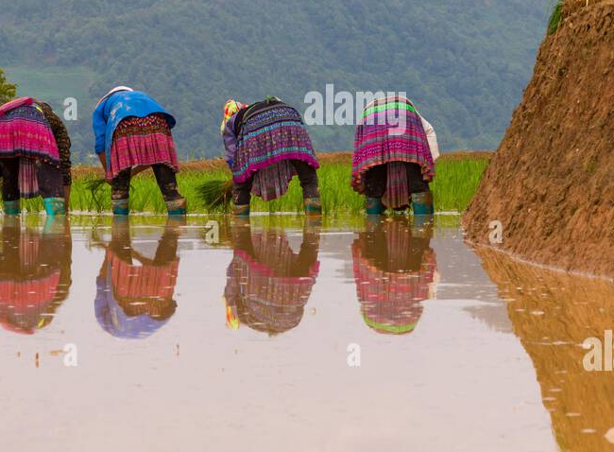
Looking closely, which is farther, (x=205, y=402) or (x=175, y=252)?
(x=175, y=252)

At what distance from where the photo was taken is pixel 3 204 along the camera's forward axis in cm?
1899

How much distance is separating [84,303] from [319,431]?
4124 millimetres

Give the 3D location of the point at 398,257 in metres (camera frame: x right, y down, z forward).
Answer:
(0.80, 0.28, 11.85)

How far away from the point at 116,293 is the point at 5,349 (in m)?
2.34

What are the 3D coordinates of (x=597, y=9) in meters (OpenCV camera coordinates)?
(2.78, -2.06, 12.76)

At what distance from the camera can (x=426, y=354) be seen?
22.6 ft

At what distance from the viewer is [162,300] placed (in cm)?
915

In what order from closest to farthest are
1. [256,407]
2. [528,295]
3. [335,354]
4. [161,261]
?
[256,407]
[335,354]
[528,295]
[161,261]

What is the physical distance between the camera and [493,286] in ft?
31.4

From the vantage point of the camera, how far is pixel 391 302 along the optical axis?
890cm

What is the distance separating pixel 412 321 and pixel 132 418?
2.88 m

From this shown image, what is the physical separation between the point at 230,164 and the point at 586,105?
6.71 m

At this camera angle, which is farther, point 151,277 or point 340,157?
point 340,157

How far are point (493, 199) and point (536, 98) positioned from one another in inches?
44.1

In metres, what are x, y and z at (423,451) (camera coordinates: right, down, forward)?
(0.42, 0.80, 4.88)

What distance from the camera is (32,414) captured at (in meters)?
5.59

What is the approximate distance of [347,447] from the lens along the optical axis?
16.3ft

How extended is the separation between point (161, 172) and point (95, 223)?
121cm

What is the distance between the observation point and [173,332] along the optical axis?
773cm

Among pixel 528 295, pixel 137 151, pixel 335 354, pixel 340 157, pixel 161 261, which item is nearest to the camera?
pixel 335 354

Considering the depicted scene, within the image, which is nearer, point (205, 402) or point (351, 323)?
point (205, 402)

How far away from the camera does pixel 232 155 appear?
59.1ft
